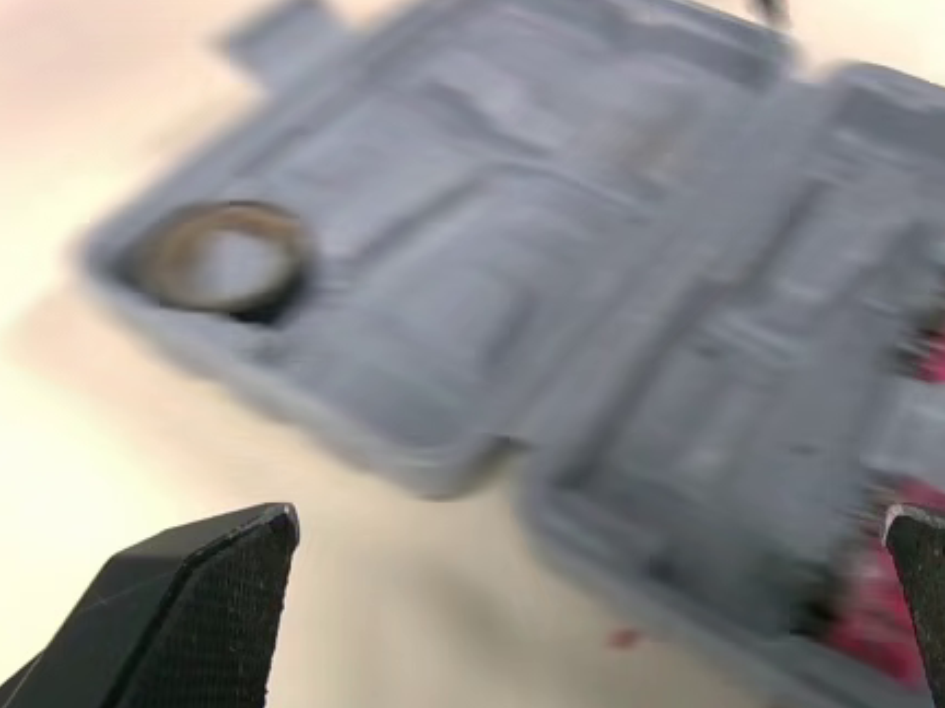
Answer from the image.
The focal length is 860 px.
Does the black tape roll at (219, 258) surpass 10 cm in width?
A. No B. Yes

A.

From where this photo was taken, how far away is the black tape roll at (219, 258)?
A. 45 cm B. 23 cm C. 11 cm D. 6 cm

B.

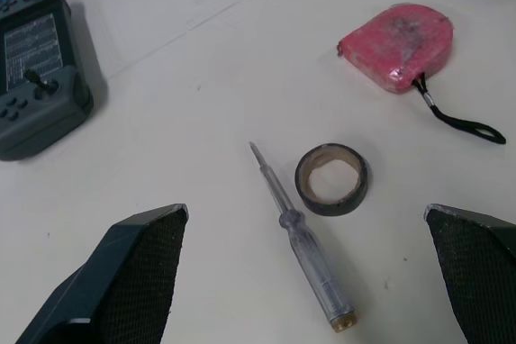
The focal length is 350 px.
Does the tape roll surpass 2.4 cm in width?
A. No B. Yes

B.

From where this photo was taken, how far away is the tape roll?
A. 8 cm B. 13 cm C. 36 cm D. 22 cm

D.

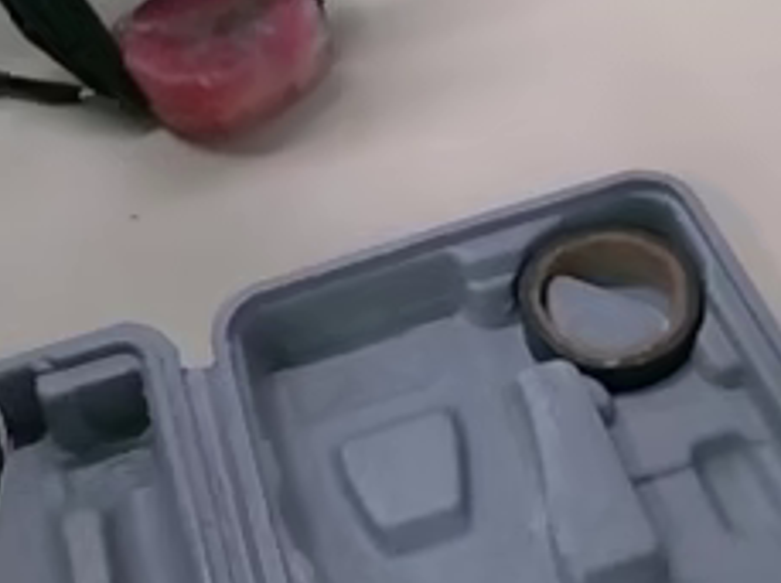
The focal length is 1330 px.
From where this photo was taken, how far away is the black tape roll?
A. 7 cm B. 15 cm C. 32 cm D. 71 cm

C.

